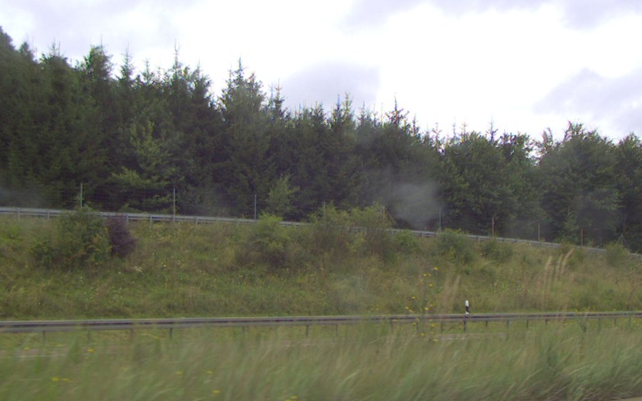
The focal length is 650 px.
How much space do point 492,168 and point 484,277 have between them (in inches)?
748

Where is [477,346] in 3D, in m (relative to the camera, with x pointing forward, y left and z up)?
(5.26, -1.27, -1.14)

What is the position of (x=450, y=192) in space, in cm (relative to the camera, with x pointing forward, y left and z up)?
(5655, -1102, 56)

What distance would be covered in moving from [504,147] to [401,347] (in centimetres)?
6799

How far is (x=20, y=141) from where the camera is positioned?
3740 cm

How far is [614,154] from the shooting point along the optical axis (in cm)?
6647

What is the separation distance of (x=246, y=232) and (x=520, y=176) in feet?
120

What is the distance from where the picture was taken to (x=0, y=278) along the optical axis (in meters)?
24.3

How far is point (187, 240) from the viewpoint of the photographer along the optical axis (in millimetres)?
31855

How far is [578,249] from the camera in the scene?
4998cm

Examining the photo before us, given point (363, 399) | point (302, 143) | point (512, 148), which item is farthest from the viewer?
point (512, 148)

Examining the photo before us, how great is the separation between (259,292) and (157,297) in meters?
4.77

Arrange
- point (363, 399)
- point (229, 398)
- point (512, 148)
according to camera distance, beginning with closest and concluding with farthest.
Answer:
point (229, 398), point (363, 399), point (512, 148)

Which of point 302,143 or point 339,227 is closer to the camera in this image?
point 339,227

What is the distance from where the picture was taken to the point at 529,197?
5937cm

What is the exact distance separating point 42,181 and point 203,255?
41.4 ft

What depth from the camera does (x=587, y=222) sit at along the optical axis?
64527 mm

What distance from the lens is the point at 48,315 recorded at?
23029 mm

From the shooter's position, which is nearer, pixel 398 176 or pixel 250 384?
pixel 250 384

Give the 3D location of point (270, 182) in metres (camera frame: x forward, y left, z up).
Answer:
(45.62, 3.56, 1.21)

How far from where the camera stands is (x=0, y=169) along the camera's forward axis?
121 ft

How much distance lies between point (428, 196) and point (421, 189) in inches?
40.5
